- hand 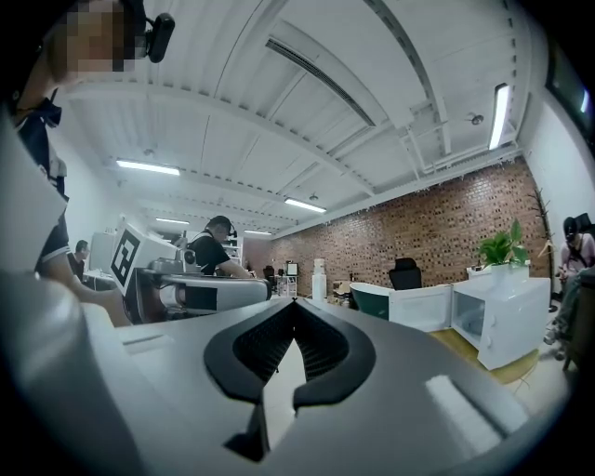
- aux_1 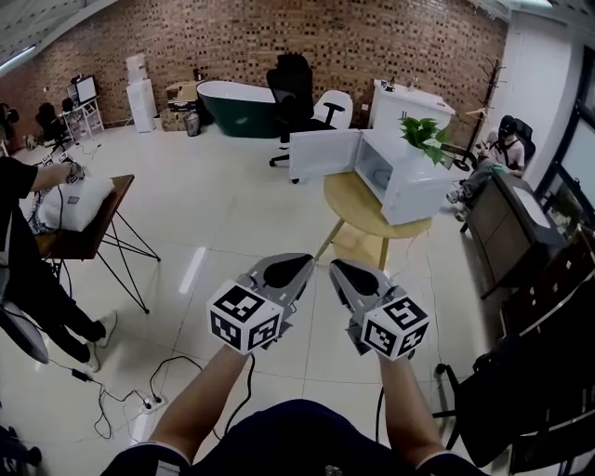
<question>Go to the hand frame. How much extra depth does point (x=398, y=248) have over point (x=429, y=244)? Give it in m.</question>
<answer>about 0.49m</answer>
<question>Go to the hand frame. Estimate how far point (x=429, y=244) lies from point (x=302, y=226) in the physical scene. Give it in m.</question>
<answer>about 3.96m</answer>
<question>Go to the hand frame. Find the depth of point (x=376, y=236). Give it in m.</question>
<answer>about 2.99m</answer>
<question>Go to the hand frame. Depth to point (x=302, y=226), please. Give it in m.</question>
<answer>about 5.27m</answer>
